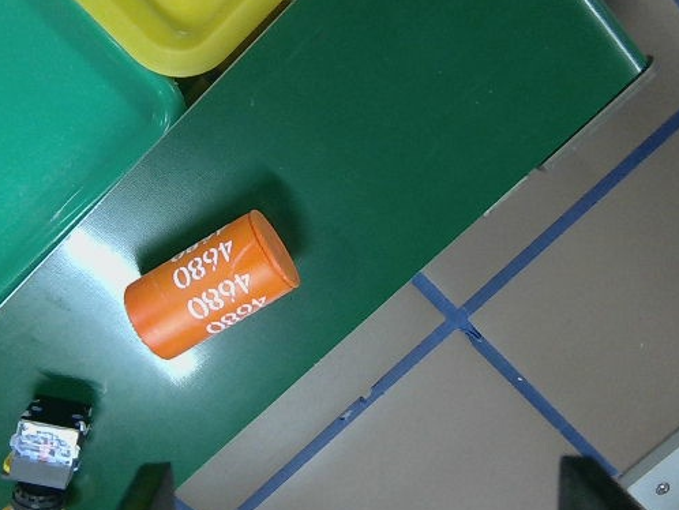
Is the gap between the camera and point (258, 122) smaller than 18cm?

no

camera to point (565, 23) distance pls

approximately 32.6cm

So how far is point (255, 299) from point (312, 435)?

approximately 18.0cm

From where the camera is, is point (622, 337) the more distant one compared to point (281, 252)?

yes

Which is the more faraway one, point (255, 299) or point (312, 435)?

point (312, 435)

